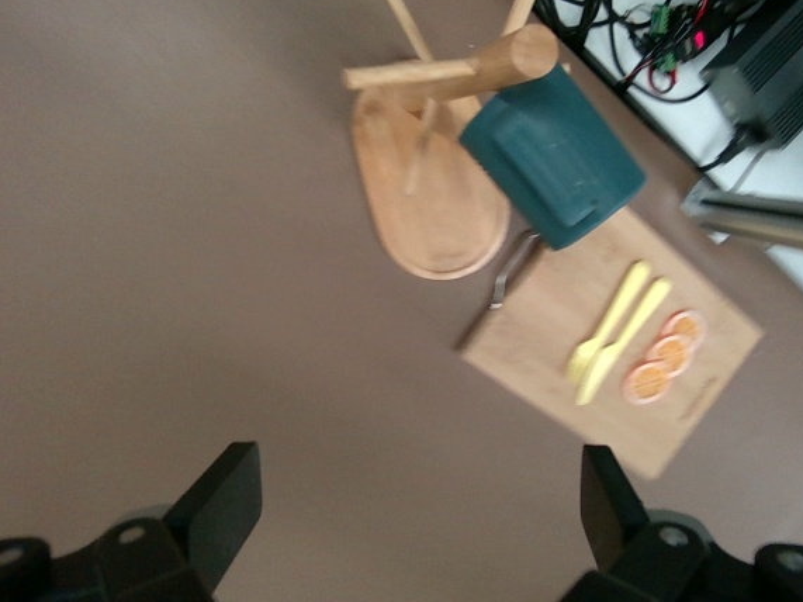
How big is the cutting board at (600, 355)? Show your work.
Physical span ≈ 23.8 cm
Edge pixels: (554, 417), (677, 254)
Span in pixels = √((677 - 554)² + (417 - 254)²) = 204 px
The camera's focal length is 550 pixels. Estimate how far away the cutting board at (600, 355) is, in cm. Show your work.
Distance from the camera = focal length · physical span / span in pixels = 550 · 23.8 / 204 = 64.2 cm
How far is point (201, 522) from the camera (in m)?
0.117
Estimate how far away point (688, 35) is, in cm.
57.2
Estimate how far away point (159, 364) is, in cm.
51.5
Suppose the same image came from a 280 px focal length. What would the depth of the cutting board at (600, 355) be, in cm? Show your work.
Distance from the camera = focal length · physical span / span in pixels = 280 · 23.8 / 204 = 32.7 cm
